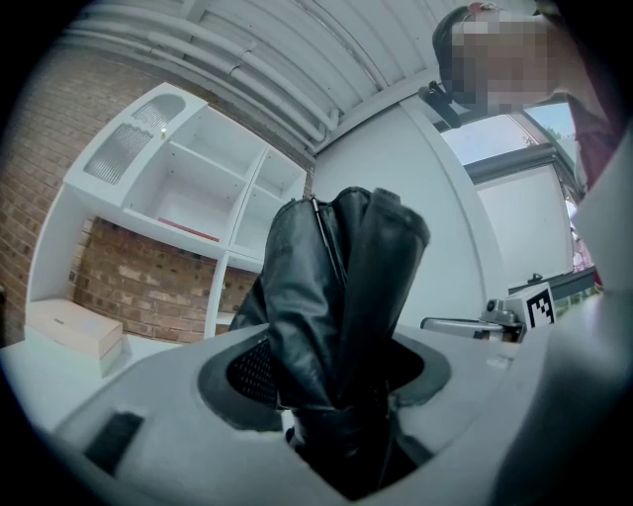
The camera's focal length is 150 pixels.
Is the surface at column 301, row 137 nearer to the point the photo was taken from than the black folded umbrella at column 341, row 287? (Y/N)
N.
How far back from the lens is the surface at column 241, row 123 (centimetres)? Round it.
94
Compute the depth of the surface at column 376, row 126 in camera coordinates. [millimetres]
1078
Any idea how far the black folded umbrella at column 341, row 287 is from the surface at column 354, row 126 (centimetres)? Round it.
174
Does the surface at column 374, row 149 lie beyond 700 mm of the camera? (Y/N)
Y.
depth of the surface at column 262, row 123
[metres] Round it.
1.11
